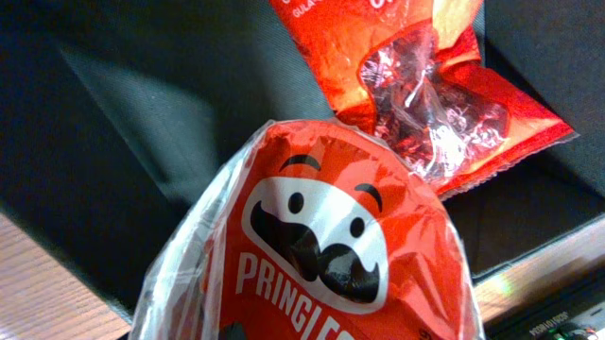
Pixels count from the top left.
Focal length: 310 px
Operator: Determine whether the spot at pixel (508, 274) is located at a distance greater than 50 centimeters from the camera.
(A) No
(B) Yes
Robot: (A) No
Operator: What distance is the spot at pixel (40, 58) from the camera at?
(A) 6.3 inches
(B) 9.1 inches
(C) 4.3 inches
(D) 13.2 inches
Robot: (C) 4.3 inches
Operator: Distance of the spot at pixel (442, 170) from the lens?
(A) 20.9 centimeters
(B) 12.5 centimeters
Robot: (B) 12.5 centimeters
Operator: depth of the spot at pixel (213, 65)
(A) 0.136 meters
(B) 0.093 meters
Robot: (A) 0.136 meters
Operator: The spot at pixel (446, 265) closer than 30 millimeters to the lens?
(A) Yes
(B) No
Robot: (B) No
